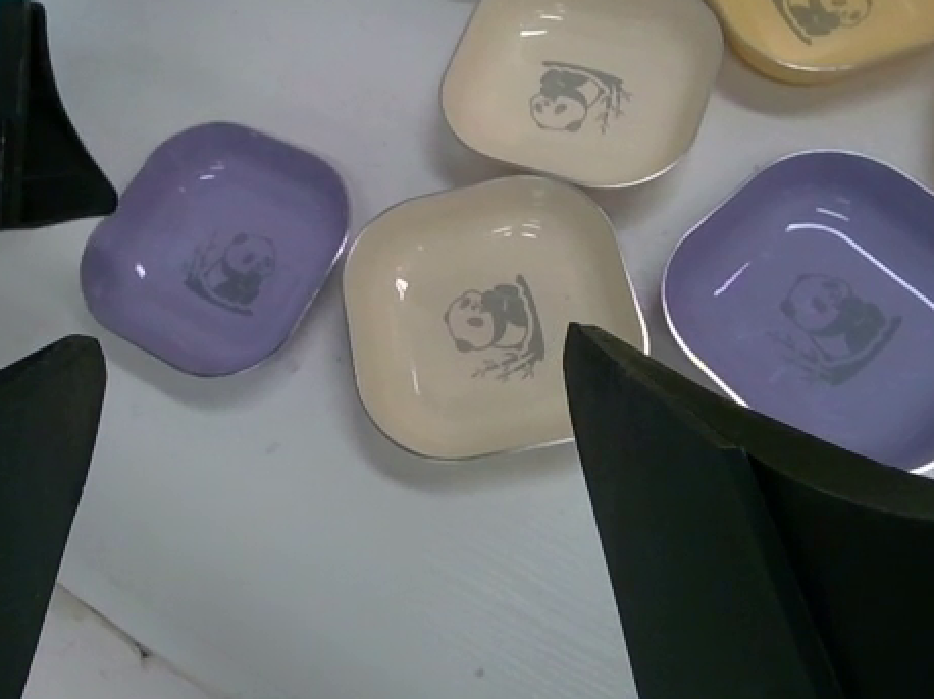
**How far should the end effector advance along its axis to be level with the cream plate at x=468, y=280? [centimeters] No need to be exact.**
19 centimeters.

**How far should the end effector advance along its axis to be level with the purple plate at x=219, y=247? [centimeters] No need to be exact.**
23 centimeters.

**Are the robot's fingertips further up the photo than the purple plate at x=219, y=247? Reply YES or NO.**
NO.

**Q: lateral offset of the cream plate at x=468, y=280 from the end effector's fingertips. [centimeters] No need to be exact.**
Looks like 7 centimeters to the right.

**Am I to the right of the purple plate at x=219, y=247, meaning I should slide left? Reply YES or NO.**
YES.

